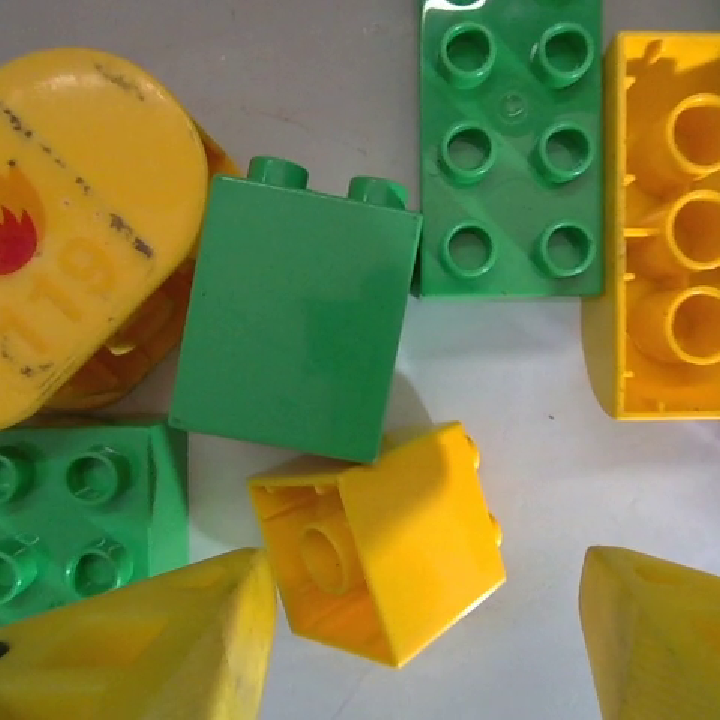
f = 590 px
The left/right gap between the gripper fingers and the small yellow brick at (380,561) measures 7 mm to the left.
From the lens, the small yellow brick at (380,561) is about 90 mm away.
